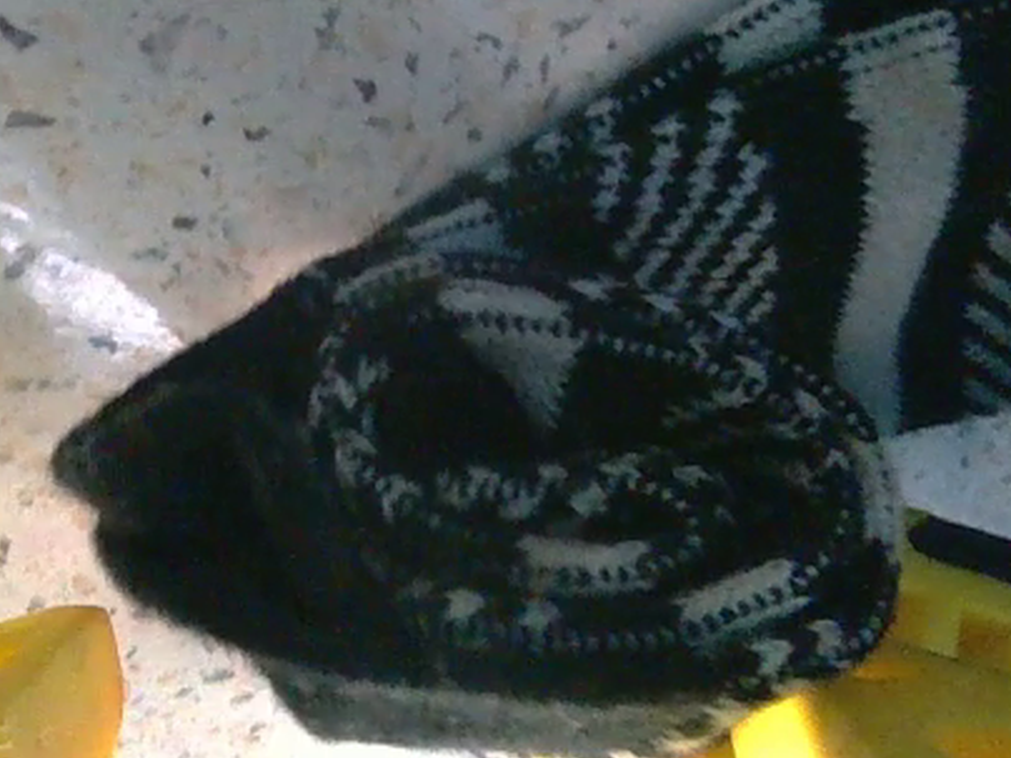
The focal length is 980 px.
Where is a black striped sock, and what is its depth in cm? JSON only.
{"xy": [609, 459], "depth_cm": 7.8}
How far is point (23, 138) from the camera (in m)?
0.083
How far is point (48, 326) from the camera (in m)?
0.095
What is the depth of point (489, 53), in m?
0.095
